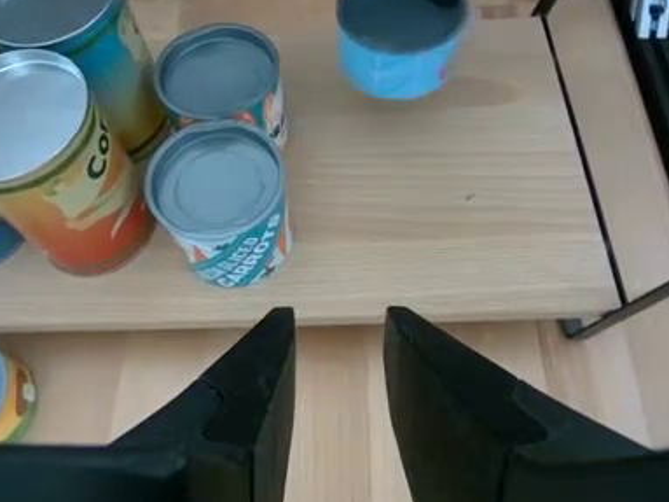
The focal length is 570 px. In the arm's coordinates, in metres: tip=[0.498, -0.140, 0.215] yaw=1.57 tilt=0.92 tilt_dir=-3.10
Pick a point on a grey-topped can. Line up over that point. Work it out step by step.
Grey-topped can: pixel (219, 84)
Where the gripper would land: (330, 491)
Error right in the image: about -0.051 m
Error up in the image: about 0.176 m
Image right, in the arm's axes = (cos(yaw), sin(yaw)) = (cos(1.57), sin(1.57)) = (0.001, 1.000)
Image up, in the arm's axes = (-sin(yaw), cos(yaw)) = (-1.000, 0.001)
Move = error right * image right + error up * image up = -0.051 * (0.001, 1.000) + 0.176 * (-1.000, 0.001) = (-0.176, -0.051) m
Target = tip + move = (0.498, -0.140) + (-0.176, -0.051) = (0.322, -0.191) m
Distance to move = sqrt((-0.176)^2 + (-0.051)^2) = 0.183 m
Lined up before the move (within 0.02 m)? 0.183 >= 0.02, so no
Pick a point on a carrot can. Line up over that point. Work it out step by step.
Carrot can: pixel (25, 144)
Where the gripper would land: (330, 491)
Error right in the image: about -0.120 m
Error up in the image: about 0.108 m
Image right, in the arm's axes = (cos(yaw), sin(yaw)) = (cos(1.57), sin(1.57)) = (0.001, 1.000)
Image up, in the arm's axes = (-sin(yaw), cos(yaw)) = (-1.000, 0.001)
Move = error right * image right + error up * image up = -0.120 * (0.001, 1.000) + 0.108 * (-1.000, 0.001) = (-0.108, -0.120) m
Target = tip + move = (0.498, -0.140) + (-0.108, -0.120) = (0.390, -0.260) m
Distance to move = sqrt((-0.108)^2 + (-0.120)^2) = 0.161 m
Lined up before the move (within 0.02 m)? 0.161 >= 0.02, so no
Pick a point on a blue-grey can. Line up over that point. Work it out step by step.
Blue-grey can: pixel (402, 34)
Where the gripper would land: (330, 491)
Error right in the image: about 0.041 m
Error up in the image: about 0.183 m
Image right, in the arm's axes = (cos(yaw), sin(yaw)) = (cos(1.57), sin(1.57)) = (0.001, 1.000)
Image up, in the arm's axes = (-sin(yaw), cos(yaw)) = (-1.000, 0.001)
Move = error right * image right + error up * image up = 0.041 * (0.001, 1.000) + 0.183 * (-1.000, 0.001) = (-0.183, 0.041) m
Target = tip + move = (0.498, -0.140) + (-0.183, 0.041) = (0.315, -0.099) m
Distance to move = sqrt((-0.183)^2 + 0.041^2) = 0.188 m
Lined up before the move (within 0.02 m)? 0.188 >= 0.02, so no
